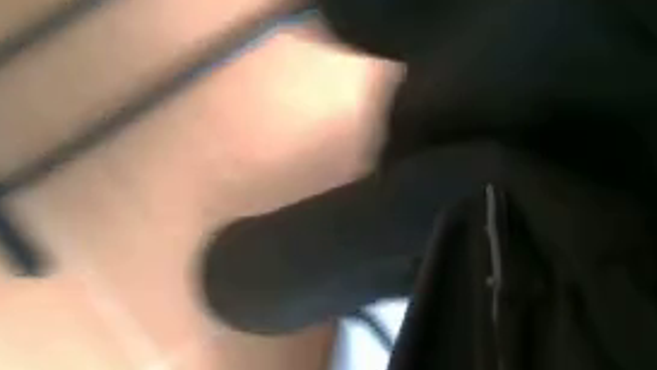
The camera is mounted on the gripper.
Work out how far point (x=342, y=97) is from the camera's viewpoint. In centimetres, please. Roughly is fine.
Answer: Roughly 124 centimetres.
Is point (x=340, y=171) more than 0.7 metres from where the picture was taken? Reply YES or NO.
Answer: YES
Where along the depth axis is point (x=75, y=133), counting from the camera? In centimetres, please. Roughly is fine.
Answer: Approximately 124 centimetres.
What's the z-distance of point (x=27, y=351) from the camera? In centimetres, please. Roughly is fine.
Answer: Maybe 121 centimetres.
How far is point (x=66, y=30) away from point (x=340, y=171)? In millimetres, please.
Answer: It comes to 438 millimetres.
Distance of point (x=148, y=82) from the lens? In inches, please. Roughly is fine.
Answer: The camera is 49 inches from point (x=148, y=82).
